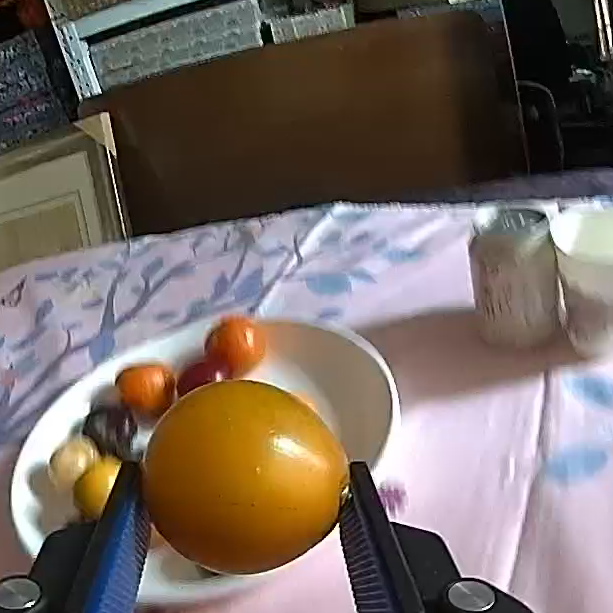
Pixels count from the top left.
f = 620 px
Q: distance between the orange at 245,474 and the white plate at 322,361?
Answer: 33.7 centimeters
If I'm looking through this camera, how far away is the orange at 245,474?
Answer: 10.1 centimeters
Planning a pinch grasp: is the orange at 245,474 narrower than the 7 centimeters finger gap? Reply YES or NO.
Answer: YES
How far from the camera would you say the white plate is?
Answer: 43.3 centimeters
